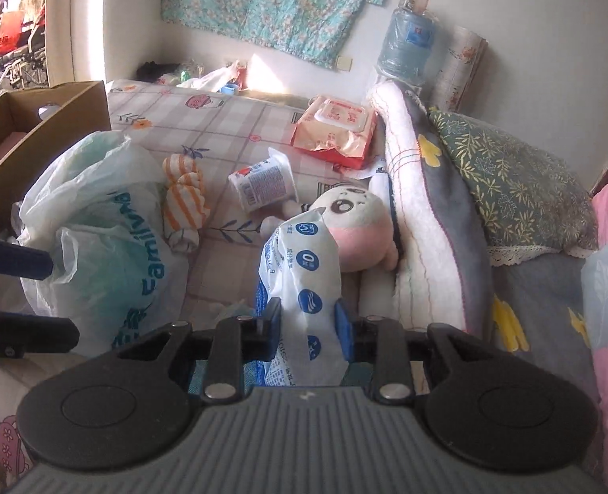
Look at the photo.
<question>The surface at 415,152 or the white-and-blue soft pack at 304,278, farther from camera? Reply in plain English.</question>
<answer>I'd go with the surface at 415,152.</answer>
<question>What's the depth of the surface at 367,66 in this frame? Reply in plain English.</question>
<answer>It's roughly 151.7 cm from the lens.</answer>
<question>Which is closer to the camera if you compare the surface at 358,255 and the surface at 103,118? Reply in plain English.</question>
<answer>That's the surface at 358,255.</answer>
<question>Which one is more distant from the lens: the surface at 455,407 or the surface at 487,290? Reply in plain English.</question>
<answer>It's the surface at 487,290.</answer>
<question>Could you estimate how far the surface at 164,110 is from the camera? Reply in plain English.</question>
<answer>I'd say 48.7 cm.</answer>
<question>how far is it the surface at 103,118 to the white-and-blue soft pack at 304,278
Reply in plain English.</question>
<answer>Estimated: 41.4 cm.</answer>
